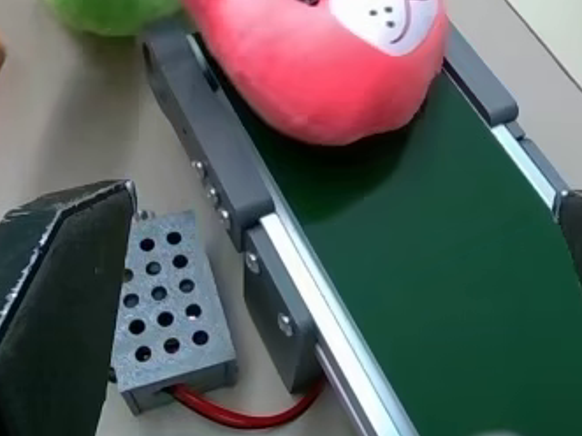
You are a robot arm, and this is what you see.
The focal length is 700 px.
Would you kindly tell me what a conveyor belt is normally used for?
It is normally used to carry items from one place to another.
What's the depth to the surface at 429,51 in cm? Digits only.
20.5
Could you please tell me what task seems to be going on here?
The gripper seems to be picking up or placing a soft toy on a conveyor belt.
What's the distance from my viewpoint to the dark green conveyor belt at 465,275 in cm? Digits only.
20.7
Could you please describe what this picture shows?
A pinkish-red plush toy with a pale face patch rests on a dark green conveyor belt with grey and silver side rails, next to a grey perforated box with a red cable, while dark gripper fingers show at the left and right edges.
